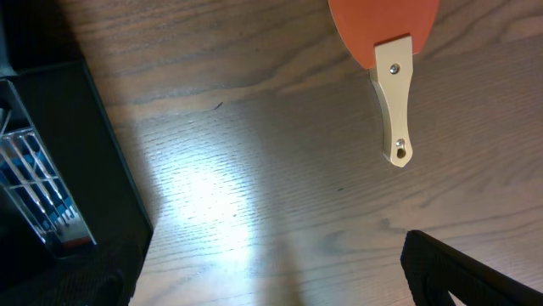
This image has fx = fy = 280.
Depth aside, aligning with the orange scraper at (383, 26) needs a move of 9.5 centimeters right and 7.1 centimeters up.
